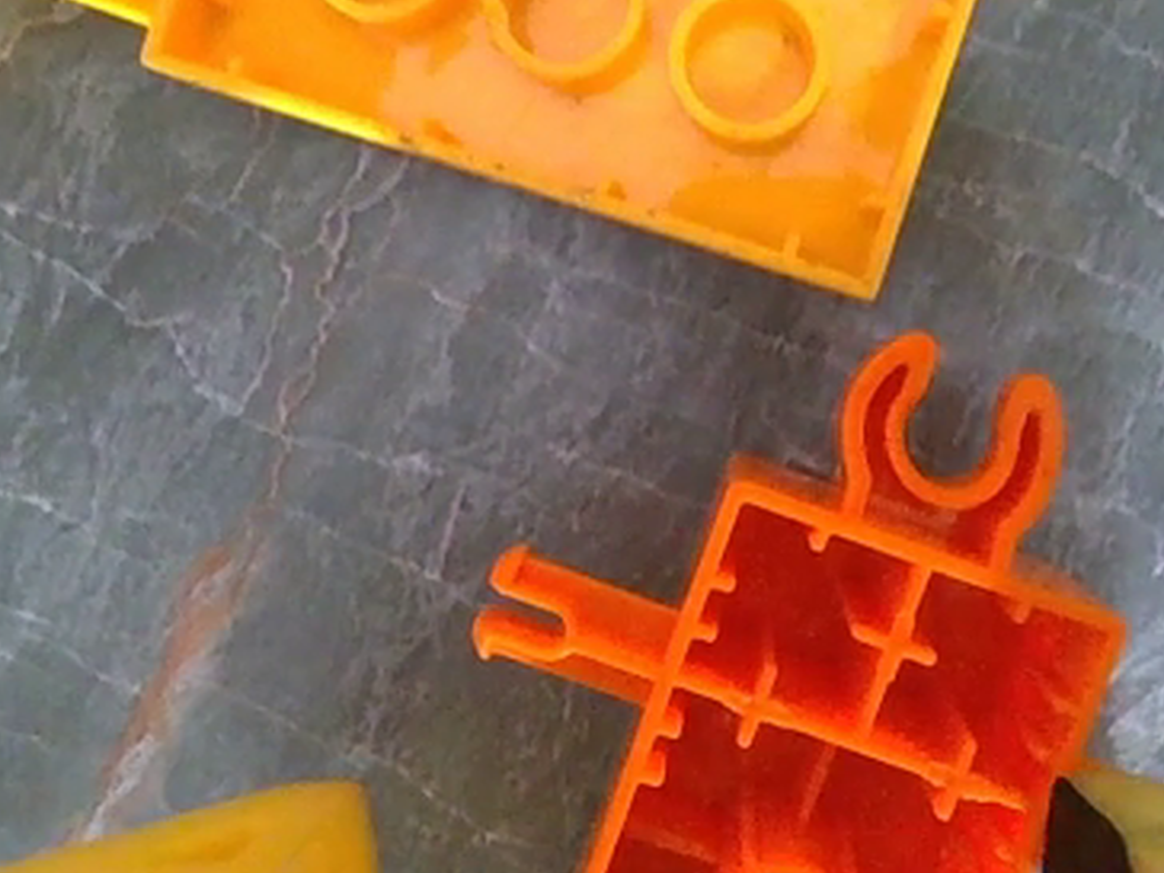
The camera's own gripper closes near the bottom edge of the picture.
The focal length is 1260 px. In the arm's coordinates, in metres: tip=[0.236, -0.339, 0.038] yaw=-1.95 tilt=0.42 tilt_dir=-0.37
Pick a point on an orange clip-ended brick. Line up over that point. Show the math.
Orange clip-ended brick: at (865, 692)
Spot straight below the gripper: (692, 793)
Offset right in the image ≈ 0.013 m
Offset up in the image ≈ 0.011 m
Image right, in the arm's axes = (cos(yaw), sin(yaw)) = (cos(-1.95), sin(-1.95)) = (-0.370, -0.929)
Image up, in the arm's axes = (-sin(yaw), cos(yaw)) = (0.929, -0.370)
Move = offset right × image right + offset up × image up = 0.013 × (-0.370, -0.929) + 0.011 × (0.929, -0.370) = (0.005, -0.016) m
Target = tip + move = (0.236, -0.339) + (0.005, -0.016) = (0.241, -0.355) m
Length of the move = √(0.005² + (-0.016)²) = 0.017 m
Lined up to begin with (within 0.02 m)? 0.017 < 0.02, so yes
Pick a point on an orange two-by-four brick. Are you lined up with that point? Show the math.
Orange two-by-four brick: at (660, 23)
Spot straight below the gripper: (692, 793)
Offset right in the image ≈ -0.002 m
Offset up in the image ≈ 0.064 m
Image right, in the arm's axes = (cos(yaw), sin(yaw)) = (cos(-1.95), sin(-1.95)) = (-0.370, -0.929)
Image up, in the arm's axes = (-sin(yaw), cos(yaw)) = (0.929, -0.370)
Move = offset right × image right + offset up × image up = -0.002 × (-0.370, -0.929) + 0.064 × (0.929, -0.370) = (0.060, -0.022) m
Target = tip + move = (0.236, -0.339) + (0.060, -0.022) = (0.296, -0.361) m
Length of the move = √(0.060² + (-0.022)²) = 0.064 m
Lined up (within 0.02 m)? 0.064 ≥ 0.02, so no
